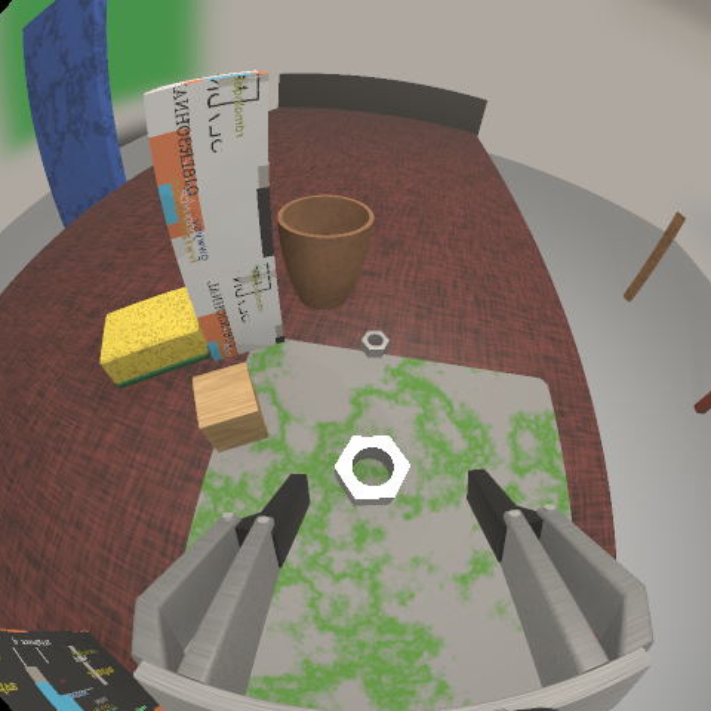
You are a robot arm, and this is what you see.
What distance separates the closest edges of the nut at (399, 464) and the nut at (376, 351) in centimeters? 8 cm
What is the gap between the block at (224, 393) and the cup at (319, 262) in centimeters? 9 cm
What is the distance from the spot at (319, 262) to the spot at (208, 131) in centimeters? 13 cm
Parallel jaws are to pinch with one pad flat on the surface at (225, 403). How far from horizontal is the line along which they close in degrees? 90 degrees
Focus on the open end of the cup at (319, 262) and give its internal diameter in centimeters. 7 cm
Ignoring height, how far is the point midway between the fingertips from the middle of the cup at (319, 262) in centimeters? 20 cm
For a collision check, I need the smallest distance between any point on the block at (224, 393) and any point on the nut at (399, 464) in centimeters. 5 cm
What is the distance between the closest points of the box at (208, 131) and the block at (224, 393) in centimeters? 4 cm
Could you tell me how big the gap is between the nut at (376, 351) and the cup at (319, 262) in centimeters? 4 cm
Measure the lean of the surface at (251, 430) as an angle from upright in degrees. 0 degrees
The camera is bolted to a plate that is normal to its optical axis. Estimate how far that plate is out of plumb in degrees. 51 degrees
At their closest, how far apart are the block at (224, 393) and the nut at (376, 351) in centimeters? 9 cm
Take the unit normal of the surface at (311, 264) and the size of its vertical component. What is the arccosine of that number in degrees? 85 degrees
